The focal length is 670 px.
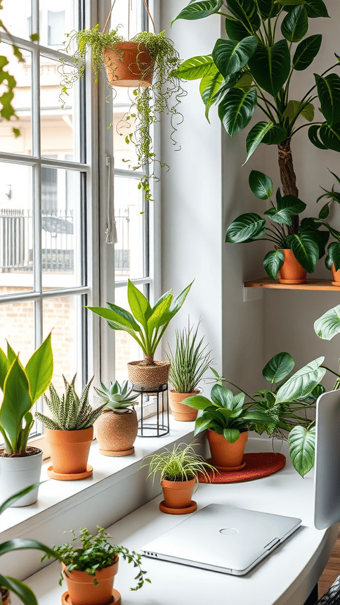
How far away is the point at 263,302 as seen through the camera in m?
3.33

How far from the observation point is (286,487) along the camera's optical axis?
2.23m

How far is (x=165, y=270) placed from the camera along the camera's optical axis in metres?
2.82

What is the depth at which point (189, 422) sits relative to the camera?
2590 millimetres

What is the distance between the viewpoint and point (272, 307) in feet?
11.0

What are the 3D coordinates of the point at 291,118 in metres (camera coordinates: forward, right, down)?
(2.78, 0.51, -0.77)

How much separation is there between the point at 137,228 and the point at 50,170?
0.64 m

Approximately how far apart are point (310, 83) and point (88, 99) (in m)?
1.37

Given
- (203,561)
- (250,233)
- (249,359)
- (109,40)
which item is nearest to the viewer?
(203,561)

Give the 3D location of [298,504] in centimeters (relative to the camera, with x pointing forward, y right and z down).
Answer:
(207, 39, 62)

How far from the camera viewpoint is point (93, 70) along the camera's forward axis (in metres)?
2.22

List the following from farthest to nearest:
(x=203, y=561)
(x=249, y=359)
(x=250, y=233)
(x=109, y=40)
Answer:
(x=249, y=359) > (x=250, y=233) > (x=109, y=40) > (x=203, y=561)

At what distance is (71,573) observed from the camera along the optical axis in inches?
57.2

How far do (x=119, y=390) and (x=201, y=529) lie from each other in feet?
1.66

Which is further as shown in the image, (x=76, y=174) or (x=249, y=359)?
(x=249, y=359)

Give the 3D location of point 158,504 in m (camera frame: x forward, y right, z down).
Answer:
(2.15, -0.04, 0.64)

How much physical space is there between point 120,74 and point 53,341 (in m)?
0.89

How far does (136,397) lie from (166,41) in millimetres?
1225

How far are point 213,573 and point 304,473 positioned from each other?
24.2 inches

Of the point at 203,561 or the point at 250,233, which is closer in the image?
the point at 203,561

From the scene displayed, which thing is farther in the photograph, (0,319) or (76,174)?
(76,174)

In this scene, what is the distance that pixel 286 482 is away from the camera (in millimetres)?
2269

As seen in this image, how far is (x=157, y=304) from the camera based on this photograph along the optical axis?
231 centimetres
